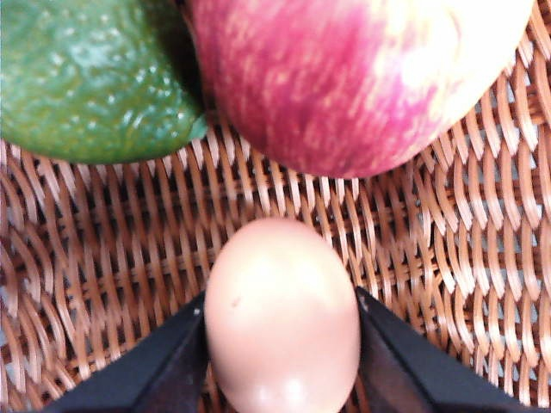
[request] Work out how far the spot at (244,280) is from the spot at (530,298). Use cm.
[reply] 8.5 cm
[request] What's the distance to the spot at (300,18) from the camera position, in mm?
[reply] 63 mm
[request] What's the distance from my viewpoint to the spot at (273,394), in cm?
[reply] 9.5 cm
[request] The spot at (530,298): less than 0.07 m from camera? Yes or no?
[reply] no
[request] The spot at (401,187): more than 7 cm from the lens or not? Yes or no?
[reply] yes
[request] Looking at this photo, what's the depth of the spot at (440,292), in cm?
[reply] 14.4 cm
